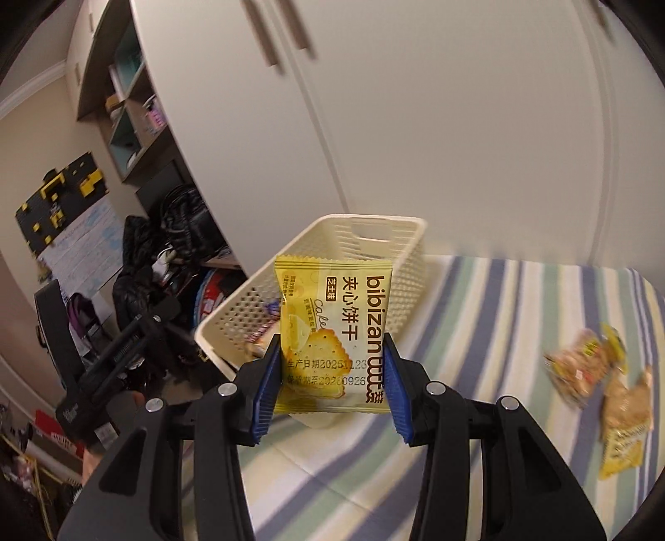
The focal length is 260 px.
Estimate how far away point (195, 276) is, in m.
1.040
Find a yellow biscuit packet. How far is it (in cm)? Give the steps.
Location: (335, 329)
Endpoints: (280, 333), (382, 336)
Span in pixels = sqrt((382 - 280)**2 + (336 - 333)**2) = 102 px
True span ~ 4.5 cm
Distance from the camera = focal length * true span / span in pixels = 260 * 4.5 / 102 = 11.5 cm
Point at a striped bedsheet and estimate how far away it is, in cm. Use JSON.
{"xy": [499, 300], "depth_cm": 29.4}
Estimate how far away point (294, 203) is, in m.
0.494
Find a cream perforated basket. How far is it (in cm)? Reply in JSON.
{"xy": [233, 308], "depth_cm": 32.7}
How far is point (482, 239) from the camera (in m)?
0.345
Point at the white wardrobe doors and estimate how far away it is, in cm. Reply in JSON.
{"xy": [416, 125], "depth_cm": 28.9}
